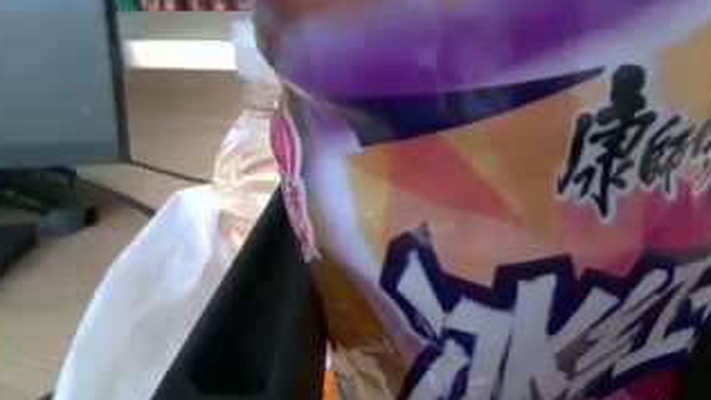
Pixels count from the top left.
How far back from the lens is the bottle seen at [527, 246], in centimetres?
Somewhere near 6.8 cm.
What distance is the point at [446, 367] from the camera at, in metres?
That's 0.078 m.
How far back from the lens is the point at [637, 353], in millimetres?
Somewhere near 78 mm.
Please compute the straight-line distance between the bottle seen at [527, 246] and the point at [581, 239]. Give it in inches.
approx 0.2 in
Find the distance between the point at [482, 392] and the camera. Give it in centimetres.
It's 7.8 cm away.
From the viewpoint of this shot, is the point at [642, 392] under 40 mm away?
no
